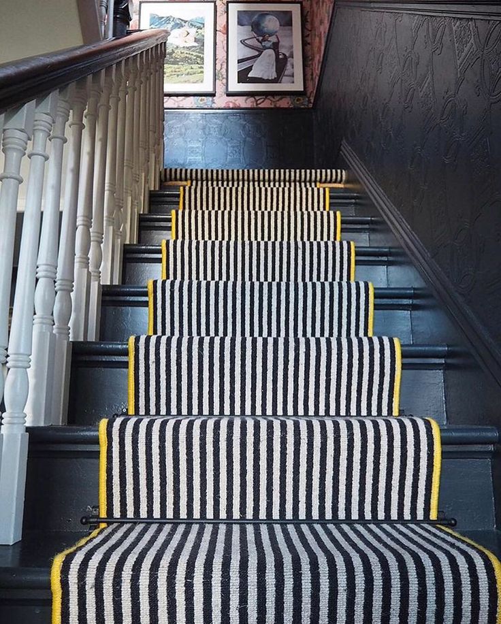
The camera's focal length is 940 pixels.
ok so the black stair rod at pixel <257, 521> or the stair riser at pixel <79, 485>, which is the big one The stair riser
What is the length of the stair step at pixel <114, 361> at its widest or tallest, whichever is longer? 0.81 meters
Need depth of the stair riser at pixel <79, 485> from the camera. 1.79 meters
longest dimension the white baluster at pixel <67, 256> 0.74 meters
